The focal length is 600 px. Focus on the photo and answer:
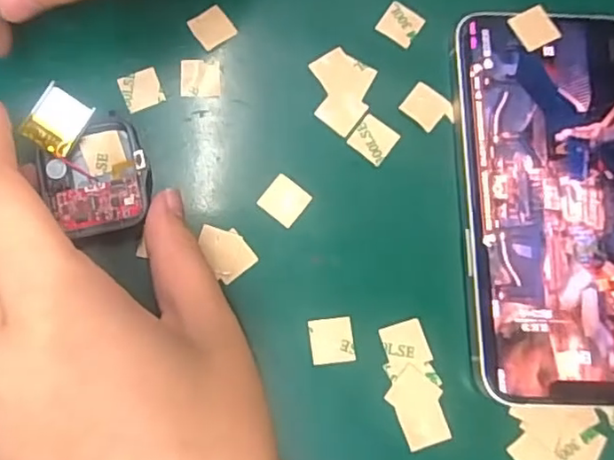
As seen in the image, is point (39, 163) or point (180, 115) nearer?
point (39, 163)

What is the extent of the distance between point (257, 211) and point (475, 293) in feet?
0.270

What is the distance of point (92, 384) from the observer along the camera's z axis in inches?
5.63

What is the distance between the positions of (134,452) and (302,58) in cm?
15.7

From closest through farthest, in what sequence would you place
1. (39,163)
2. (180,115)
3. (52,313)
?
(52,313), (39,163), (180,115)

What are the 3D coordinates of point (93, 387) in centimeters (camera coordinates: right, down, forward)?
(-5.2, 3.8, 14.3)

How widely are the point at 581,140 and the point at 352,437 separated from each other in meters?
0.138

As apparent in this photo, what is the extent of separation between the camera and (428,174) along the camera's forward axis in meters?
0.236

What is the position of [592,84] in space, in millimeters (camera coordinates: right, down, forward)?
(106, -57, 246)

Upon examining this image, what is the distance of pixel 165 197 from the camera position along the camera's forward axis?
0.207 meters

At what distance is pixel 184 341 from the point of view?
16.6 centimetres

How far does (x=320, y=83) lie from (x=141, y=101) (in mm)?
70

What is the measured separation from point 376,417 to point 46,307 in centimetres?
12.6

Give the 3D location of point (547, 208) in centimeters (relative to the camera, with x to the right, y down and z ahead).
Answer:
(8.5, -0.9, 23.5)

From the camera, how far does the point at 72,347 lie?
14.2 cm

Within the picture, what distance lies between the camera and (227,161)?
0.741 feet

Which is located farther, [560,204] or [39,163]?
[560,204]

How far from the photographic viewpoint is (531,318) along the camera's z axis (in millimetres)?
226

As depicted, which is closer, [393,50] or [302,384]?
[302,384]

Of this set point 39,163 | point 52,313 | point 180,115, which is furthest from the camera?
point 180,115

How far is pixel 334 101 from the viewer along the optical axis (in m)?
0.235

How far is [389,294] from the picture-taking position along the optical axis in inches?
8.99

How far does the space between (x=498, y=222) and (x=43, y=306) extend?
0.527ft
